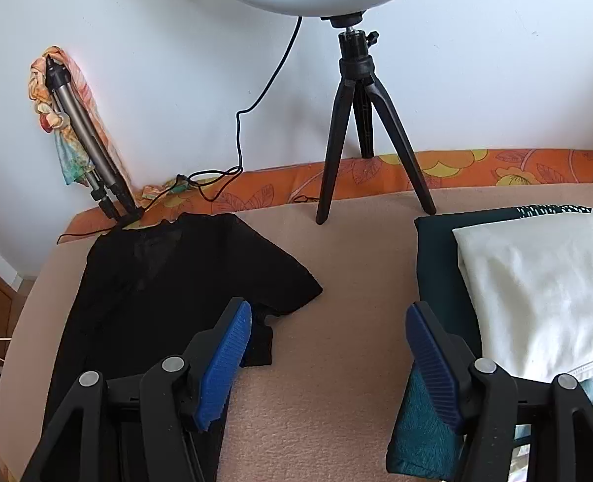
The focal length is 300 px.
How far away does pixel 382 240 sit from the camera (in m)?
0.31

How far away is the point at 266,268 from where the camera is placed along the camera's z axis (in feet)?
1.03

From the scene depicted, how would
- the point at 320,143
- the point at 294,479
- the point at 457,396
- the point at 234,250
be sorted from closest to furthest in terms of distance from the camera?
1. the point at 457,396
2. the point at 294,479
3. the point at 234,250
4. the point at 320,143

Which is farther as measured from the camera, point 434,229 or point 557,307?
point 434,229

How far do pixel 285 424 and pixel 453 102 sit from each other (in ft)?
1.33

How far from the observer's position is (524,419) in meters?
0.06

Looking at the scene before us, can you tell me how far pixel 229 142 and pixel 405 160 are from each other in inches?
10.40

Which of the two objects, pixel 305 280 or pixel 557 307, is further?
pixel 305 280

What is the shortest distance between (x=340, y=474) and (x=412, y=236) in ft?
0.79

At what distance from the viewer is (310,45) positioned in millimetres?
302

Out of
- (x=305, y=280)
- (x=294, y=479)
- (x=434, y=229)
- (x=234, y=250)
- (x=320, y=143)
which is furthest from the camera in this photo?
(x=320, y=143)

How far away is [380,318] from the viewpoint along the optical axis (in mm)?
259

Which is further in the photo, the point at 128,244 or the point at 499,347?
the point at 128,244

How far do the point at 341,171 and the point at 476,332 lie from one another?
295mm

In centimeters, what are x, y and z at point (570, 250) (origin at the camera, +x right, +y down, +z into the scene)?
(20.6, 0.9, 16.1)

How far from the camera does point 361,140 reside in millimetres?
371

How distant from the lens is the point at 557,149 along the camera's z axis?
325 mm

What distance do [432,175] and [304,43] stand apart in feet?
0.76

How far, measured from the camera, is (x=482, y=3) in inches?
8.35

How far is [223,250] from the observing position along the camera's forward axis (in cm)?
35.3

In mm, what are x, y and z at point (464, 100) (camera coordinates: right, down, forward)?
(213, -181, 317)

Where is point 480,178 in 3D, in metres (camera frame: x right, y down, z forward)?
(0.234, -0.079, 0.332)

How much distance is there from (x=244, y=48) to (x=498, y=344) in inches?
15.17
